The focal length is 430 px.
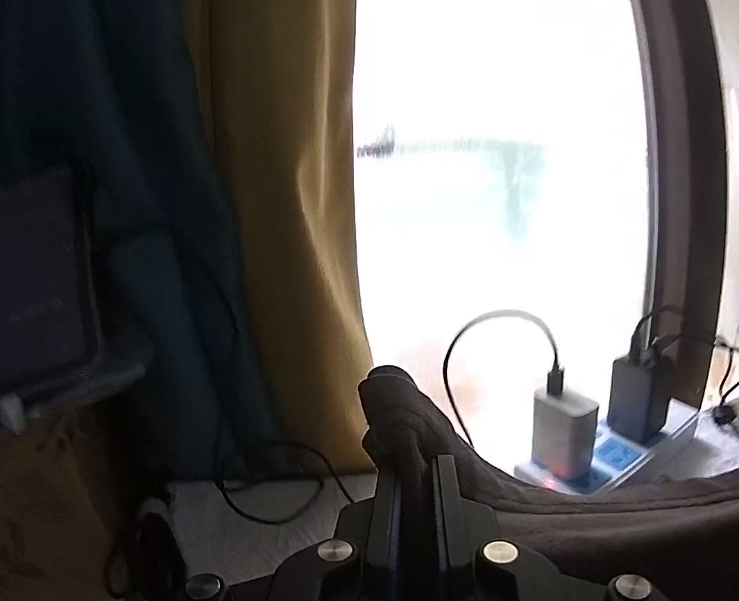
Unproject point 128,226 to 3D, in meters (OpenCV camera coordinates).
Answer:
(-0.152, -0.051, 0.236)

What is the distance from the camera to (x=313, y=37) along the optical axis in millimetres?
198

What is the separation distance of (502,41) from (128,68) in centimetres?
29.4

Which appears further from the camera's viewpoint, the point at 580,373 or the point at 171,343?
the point at 580,373

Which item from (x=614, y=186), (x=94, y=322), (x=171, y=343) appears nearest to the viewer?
(x=94, y=322)

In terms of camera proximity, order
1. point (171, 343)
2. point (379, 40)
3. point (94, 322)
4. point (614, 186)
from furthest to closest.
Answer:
point (614, 186) → point (379, 40) → point (171, 343) → point (94, 322)

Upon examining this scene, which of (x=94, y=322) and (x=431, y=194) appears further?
(x=431, y=194)

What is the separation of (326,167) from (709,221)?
366mm

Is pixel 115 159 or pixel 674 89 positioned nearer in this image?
pixel 115 159

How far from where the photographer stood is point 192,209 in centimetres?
24.2

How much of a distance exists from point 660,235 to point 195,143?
1.368 feet

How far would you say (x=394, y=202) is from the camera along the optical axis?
1.138 feet

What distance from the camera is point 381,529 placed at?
77mm

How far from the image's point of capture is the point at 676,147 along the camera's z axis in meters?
0.316

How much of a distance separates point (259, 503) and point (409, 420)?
23.5 centimetres

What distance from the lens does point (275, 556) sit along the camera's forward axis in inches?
9.42

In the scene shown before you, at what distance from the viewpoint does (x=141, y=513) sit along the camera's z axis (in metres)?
0.238

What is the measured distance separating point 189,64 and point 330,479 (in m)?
0.310

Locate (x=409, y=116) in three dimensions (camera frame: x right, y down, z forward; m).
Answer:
(0.029, -0.153, 0.328)

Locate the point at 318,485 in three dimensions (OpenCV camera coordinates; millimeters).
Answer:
(-42, 143, 309)

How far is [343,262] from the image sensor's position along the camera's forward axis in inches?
10.75

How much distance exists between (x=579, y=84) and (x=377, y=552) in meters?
0.414

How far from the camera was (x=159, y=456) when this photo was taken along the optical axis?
0.296m
